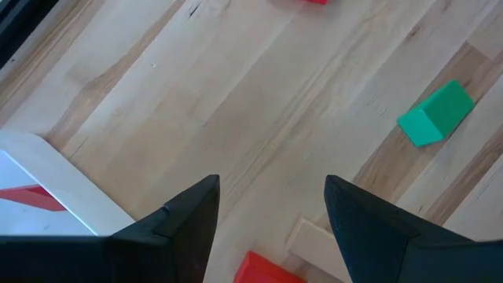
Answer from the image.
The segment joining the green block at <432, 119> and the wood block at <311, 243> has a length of 14.6 centimetres.
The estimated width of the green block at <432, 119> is 3.3 centimetres.
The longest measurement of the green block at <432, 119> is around 6.3 centimetres.
